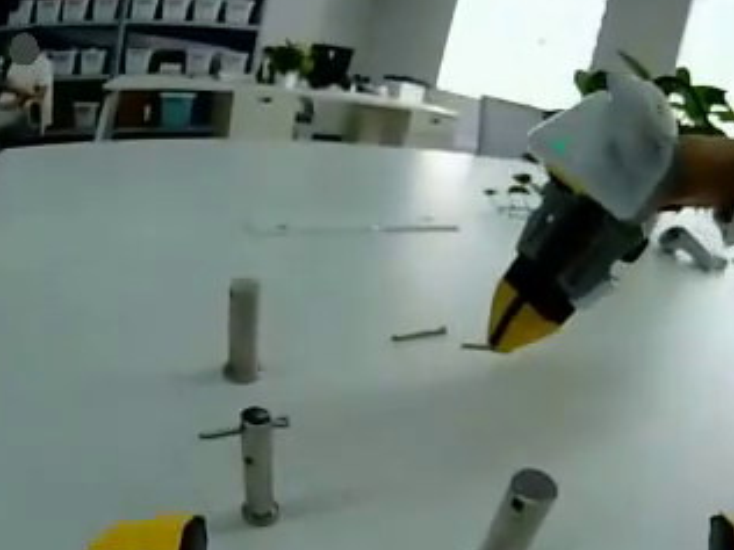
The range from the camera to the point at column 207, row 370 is 12.3 inches.
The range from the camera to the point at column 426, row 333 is 15.7 inches.
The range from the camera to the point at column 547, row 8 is 121.1 inches.
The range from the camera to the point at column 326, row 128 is 177.1 inches.
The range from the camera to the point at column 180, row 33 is 171.2 inches.
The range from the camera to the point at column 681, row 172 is 10.0 inches.
